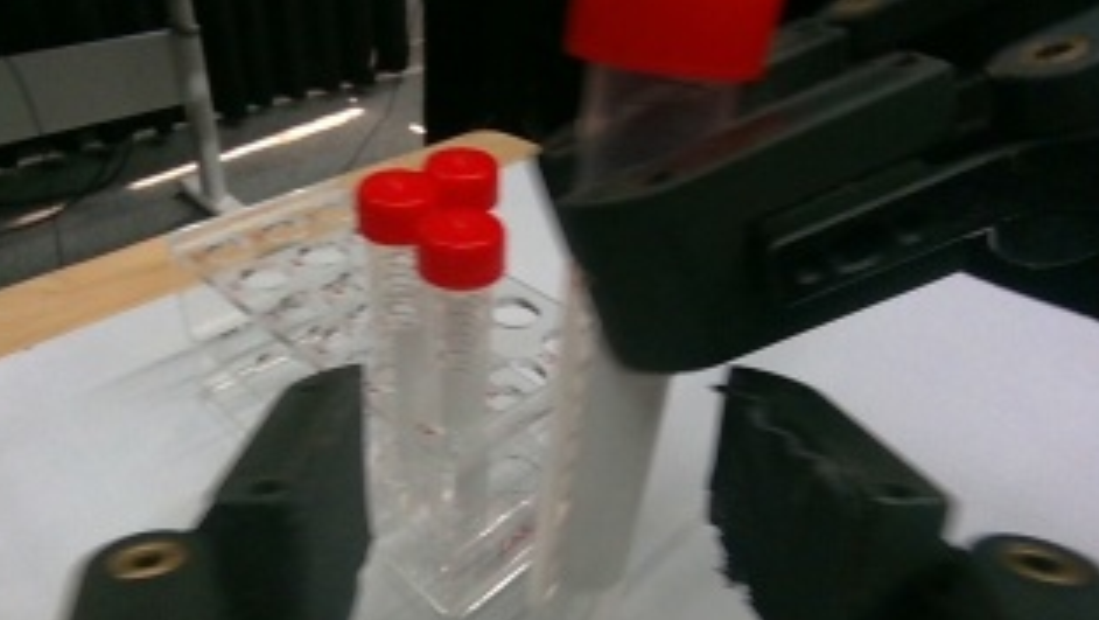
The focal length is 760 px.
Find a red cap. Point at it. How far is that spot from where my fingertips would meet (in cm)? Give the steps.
Where the fingertips would meet: pixel (537, 451), depth ≈ 11.4 cm
Red cap: pixel (666, 26), depth ≈ 8.1 cm
Forward = object depth - fingertip depth = 8.1 - 11.4 = -3.3 cm
Right of the fingertips ≈ 1.1 cm
Down from the fingertips ≈ -4.8 cm
Distance = sqrt(forward^2 + right^2 + down^2) = sqrt((-3.3)^2 + 1.1^2 + (-4.8)^2) = 5.9 cm
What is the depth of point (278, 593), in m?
0.078
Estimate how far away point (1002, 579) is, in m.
0.064
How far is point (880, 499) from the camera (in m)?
0.070
